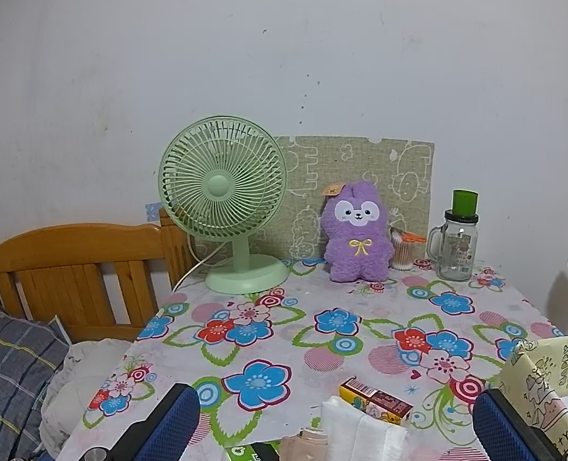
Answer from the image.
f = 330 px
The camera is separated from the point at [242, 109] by 708 mm.
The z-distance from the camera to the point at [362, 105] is 685 mm.
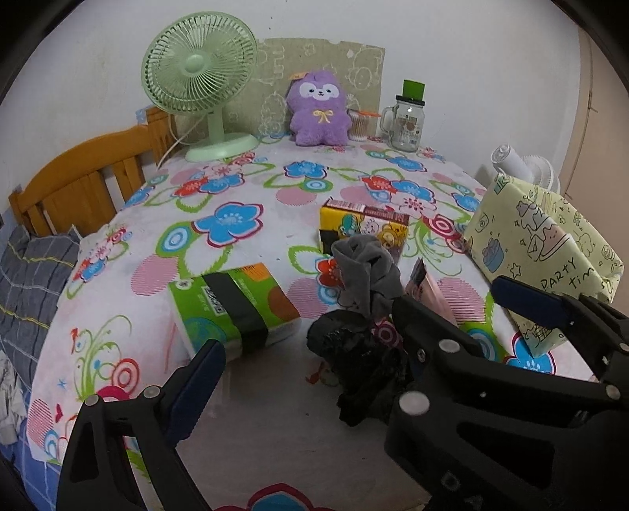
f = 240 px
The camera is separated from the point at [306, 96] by 430 mm.
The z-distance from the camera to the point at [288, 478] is 97 mm.
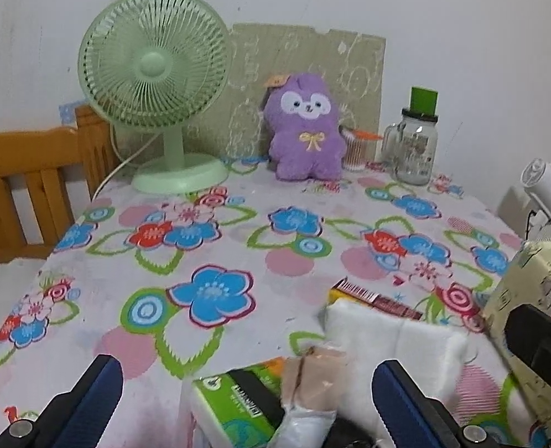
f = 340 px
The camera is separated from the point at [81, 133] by 584 mm.
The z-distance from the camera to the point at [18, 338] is 239 mm.
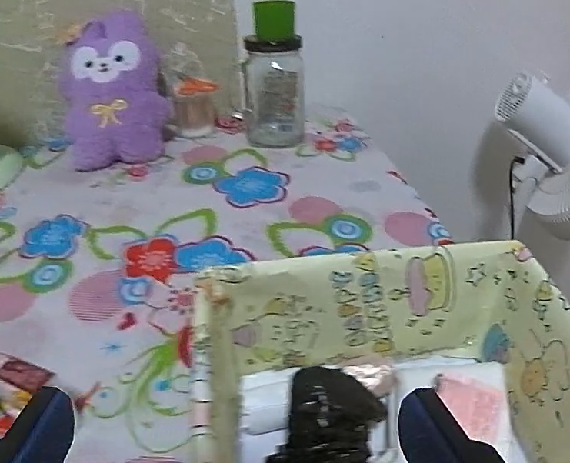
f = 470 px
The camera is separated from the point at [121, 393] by 287 mm.
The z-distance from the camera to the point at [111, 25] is 574 mm.
